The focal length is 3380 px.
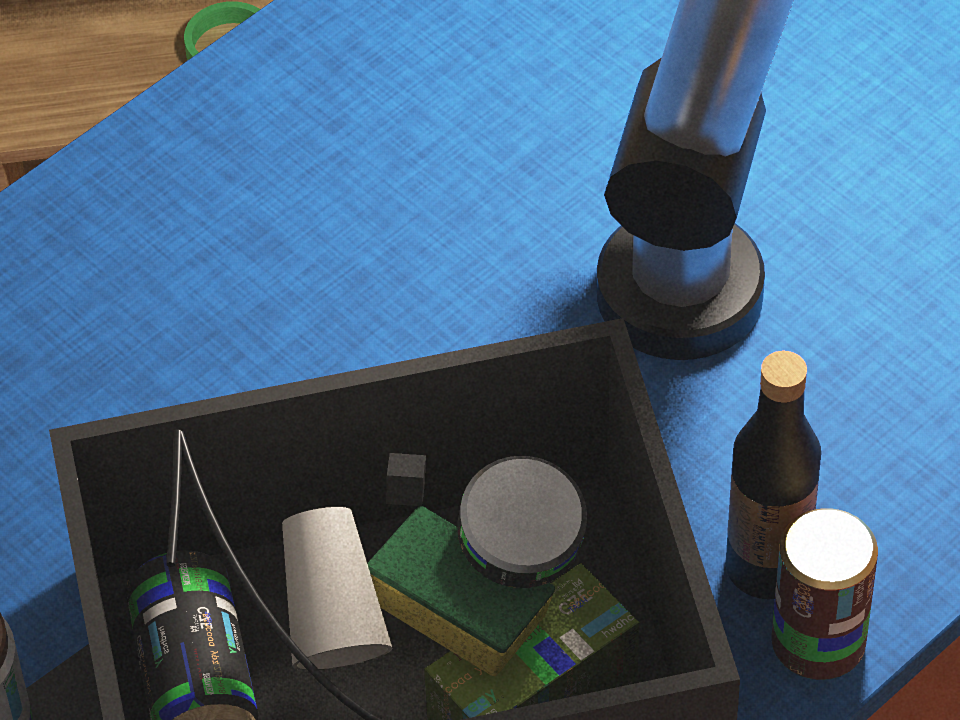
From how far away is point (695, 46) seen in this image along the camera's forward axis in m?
2.29

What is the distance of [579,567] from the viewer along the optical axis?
231.7 centimetres

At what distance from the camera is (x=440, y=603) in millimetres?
2240

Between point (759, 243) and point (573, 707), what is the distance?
563mm

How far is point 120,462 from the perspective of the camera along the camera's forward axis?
2309 mm

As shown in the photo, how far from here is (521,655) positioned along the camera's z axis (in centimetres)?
227.5

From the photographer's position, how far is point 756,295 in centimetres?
251.5

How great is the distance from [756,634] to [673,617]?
11.0 cm

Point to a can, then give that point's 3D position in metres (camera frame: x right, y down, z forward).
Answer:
(823, 593), at (0.229, 0.156, 2.259)

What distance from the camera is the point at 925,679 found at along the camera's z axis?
132.45 inches

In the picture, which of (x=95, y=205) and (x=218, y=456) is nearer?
(x=218, y=456)

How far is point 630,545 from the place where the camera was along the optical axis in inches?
94.96

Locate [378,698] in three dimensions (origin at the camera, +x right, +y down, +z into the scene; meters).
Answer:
(-0.070, 0.235, 2.345)

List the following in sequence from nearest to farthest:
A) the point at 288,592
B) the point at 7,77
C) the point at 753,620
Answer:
1. the point at 288,592
2. the point at 753,620
3. the point at 7,77

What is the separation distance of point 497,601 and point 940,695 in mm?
1200

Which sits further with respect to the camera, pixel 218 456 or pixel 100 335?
pixel 100 335

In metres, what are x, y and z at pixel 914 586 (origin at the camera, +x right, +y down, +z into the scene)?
(0.308, 0.160, 2.396)

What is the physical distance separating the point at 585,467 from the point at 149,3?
121.1cm
